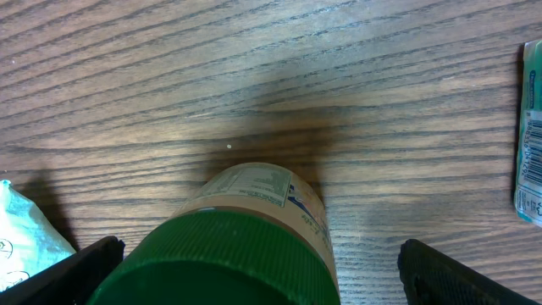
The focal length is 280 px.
Getting the TCP in line with the teal snack packet at (528,196) takes 10.8 cm right and 0.7 cm up.
